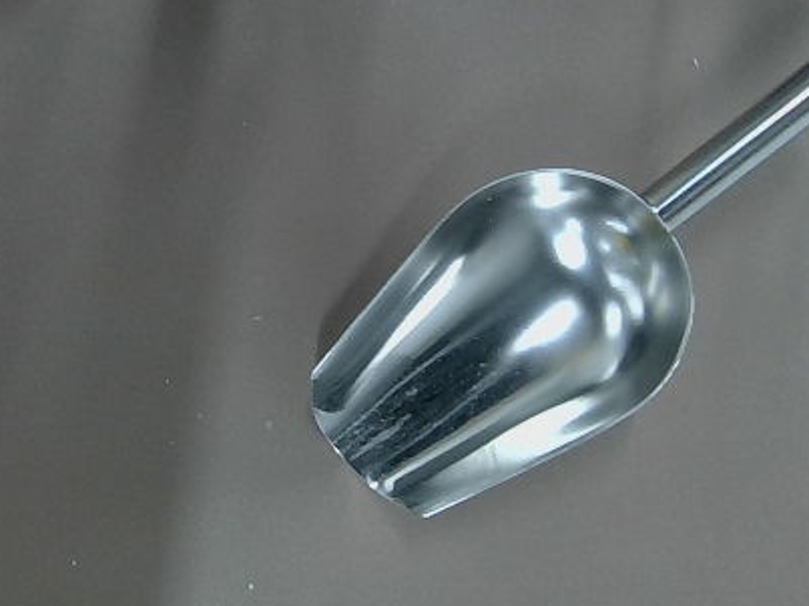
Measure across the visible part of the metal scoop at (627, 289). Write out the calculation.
Actual size ≈ 8.2 cm
Edge pixels: (564, 169), (671, 374)
Apparent size = √((671 - 564)² + (374 - 169)²) = 231 px
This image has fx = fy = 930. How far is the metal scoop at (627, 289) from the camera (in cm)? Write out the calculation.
Distance from the camera = focal length · actual size / apparent size = 930 · 8.2 / 231 = 33.0 cm
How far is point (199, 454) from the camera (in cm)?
36.5
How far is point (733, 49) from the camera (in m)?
0.37
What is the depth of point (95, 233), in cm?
36.6
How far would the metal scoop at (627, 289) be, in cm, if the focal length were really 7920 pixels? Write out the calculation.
Distance from the camera = focal length · actual size / apparent size = 7920 · 8.2 / 231 = 281.1 cm
